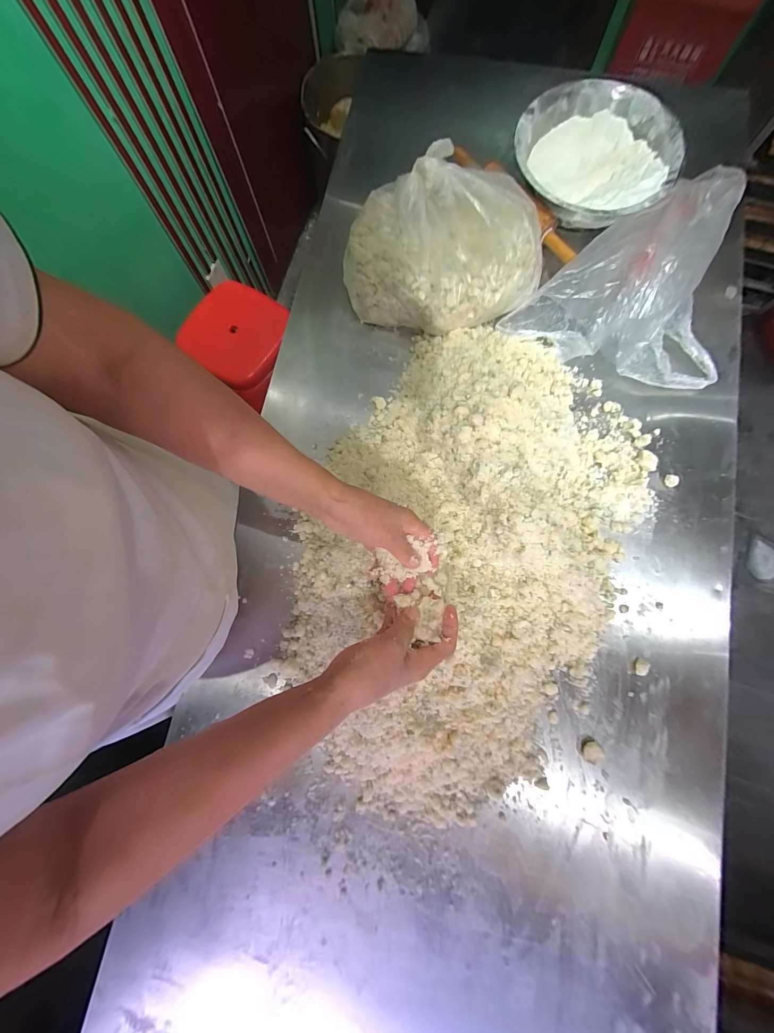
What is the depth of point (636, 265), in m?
0.528
